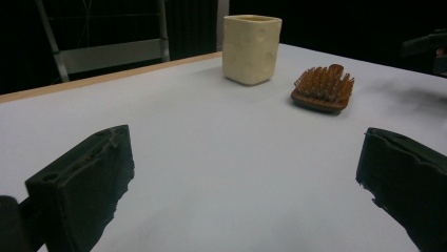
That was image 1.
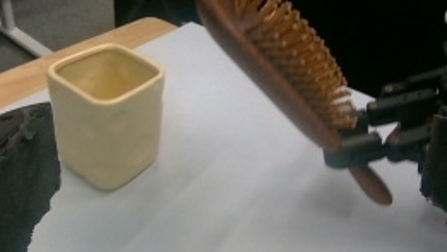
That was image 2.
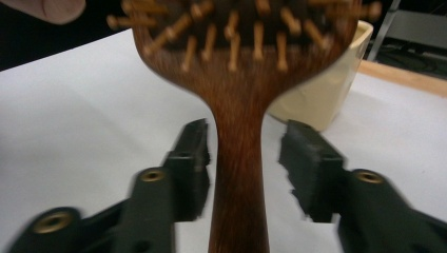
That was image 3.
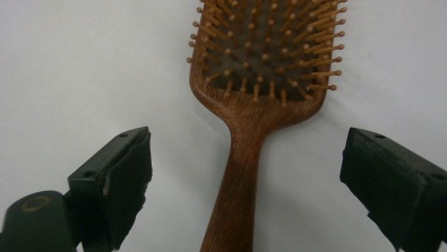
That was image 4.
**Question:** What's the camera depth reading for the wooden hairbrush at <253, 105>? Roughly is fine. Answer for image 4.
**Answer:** roughly 142 millimeters

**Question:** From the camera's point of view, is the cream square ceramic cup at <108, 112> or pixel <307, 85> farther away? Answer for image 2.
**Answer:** the cream square ceramic cup at <108, 112>

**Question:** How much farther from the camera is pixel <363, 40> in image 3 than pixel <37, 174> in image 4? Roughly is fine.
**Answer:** 56 millimeters

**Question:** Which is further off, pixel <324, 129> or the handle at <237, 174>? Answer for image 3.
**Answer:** pixel <324, 129>

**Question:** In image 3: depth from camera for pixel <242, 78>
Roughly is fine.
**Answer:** roughly 86 millimeters

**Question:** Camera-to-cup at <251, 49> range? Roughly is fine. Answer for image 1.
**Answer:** roughly 374 millimeters

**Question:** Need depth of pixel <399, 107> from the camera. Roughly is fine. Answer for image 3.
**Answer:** roughly 304 millimeters

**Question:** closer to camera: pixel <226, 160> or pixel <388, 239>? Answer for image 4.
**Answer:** pixel <388, 239>

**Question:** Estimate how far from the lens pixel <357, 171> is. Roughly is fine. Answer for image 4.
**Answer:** roughly 86 millimeters

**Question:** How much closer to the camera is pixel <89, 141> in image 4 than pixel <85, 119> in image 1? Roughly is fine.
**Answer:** 136 millimeters

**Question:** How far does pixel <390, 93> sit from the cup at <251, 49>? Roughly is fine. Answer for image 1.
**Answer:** roughly 272 millimeters

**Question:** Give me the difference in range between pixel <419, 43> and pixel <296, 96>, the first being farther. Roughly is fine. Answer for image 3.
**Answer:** roughly 1078 millimeters

